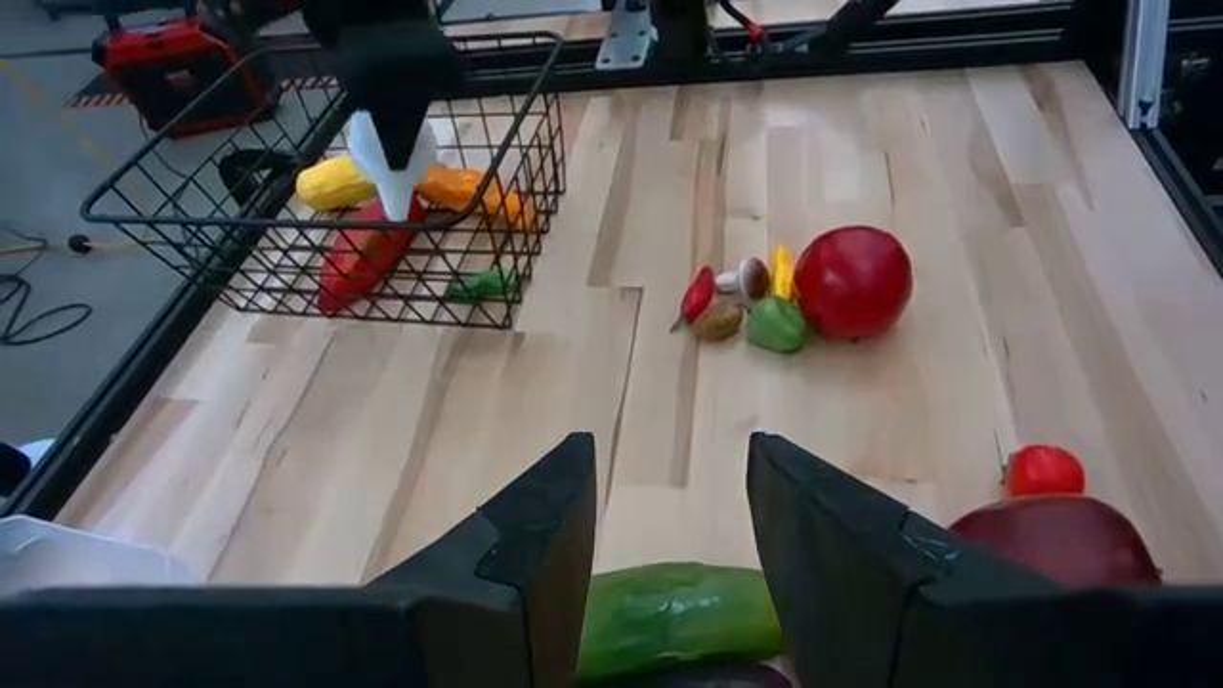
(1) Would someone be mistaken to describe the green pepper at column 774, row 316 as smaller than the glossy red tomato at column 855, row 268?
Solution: no
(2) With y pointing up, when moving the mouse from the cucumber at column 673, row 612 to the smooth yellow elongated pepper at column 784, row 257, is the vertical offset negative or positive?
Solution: positive
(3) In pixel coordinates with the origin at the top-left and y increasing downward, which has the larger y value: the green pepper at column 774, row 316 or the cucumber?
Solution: the cucumber
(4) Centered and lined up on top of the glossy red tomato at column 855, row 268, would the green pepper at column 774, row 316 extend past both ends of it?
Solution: no
